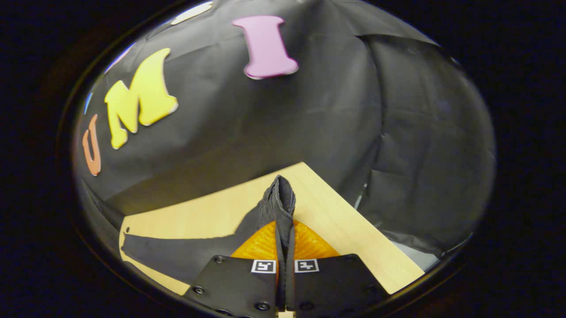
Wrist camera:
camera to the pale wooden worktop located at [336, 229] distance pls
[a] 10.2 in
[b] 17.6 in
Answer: a
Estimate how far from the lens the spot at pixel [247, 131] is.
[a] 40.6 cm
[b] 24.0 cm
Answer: a
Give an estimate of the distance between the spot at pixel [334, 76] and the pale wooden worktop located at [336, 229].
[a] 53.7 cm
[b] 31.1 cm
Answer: a
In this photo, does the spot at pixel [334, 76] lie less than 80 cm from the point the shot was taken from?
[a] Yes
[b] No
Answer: a
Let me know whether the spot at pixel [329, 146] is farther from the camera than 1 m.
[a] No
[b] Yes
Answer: a
